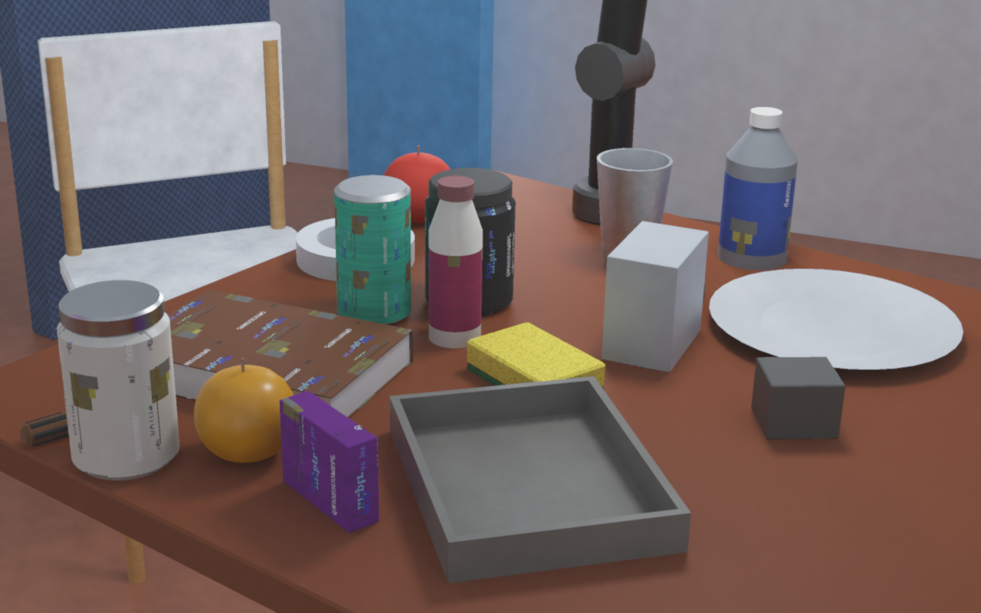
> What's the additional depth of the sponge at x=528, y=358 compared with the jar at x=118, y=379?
0.17 m
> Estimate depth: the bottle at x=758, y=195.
1.35 m
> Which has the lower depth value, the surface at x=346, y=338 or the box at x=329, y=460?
The box at x=329, y=460
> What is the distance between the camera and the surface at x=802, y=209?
4.01 m
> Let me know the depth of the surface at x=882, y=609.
0.87 m
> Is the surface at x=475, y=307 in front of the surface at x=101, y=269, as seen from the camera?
Yes
